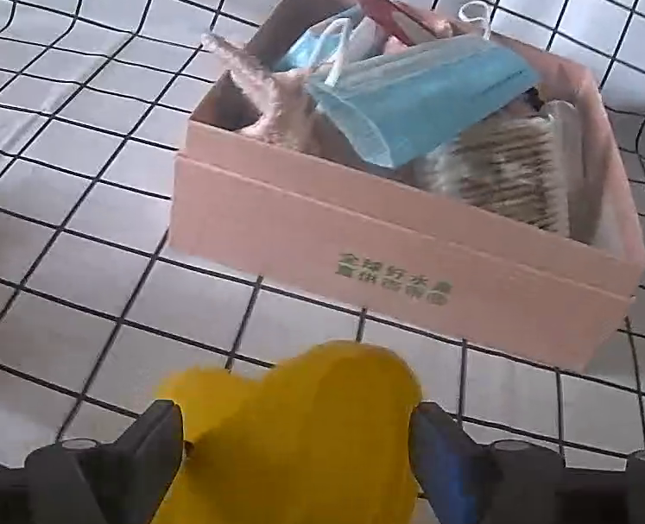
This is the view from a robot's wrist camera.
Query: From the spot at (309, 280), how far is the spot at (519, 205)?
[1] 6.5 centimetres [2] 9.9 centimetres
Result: [2]
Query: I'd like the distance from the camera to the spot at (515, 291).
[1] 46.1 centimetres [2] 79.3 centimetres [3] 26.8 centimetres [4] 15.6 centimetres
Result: [3]
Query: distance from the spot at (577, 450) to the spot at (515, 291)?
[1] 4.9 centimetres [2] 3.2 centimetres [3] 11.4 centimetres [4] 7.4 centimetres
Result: [4]
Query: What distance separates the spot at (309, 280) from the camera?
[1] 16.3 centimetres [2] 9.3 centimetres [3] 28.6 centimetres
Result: [3]
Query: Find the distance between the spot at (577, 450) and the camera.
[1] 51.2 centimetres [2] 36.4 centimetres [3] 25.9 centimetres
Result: [3]
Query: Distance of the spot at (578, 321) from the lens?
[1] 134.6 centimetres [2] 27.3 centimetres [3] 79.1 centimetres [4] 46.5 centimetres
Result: [2]
